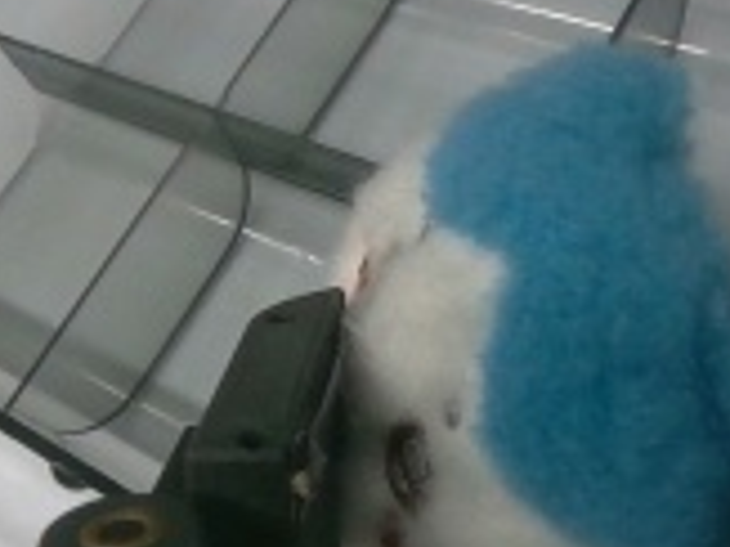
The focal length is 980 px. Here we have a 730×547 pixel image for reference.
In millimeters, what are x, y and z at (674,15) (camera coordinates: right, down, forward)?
(53, -44, 168)

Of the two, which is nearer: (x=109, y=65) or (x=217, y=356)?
(x=217, y=356)

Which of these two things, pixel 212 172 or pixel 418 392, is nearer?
pixel 418 392

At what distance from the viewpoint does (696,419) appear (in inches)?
3.14

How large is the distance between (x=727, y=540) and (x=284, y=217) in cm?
11.8

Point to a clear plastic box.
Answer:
(24, 141)

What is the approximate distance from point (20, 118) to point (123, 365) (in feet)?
0.212

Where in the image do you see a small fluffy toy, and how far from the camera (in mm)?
[566, 392], 80 mm

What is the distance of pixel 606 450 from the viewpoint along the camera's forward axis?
79 mm

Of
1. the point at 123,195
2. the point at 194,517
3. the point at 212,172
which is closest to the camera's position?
the point at 194,517

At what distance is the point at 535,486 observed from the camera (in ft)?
0.259

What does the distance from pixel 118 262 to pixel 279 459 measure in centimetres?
12.3

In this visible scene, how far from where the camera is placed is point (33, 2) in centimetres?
20.3

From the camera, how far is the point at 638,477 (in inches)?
3.09

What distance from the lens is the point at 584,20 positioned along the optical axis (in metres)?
0.184

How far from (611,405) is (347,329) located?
0.027m

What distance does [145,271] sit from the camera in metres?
0.172

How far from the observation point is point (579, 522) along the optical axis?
7.8 centimetres

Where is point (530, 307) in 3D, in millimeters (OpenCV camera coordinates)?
(14, 3, 82)
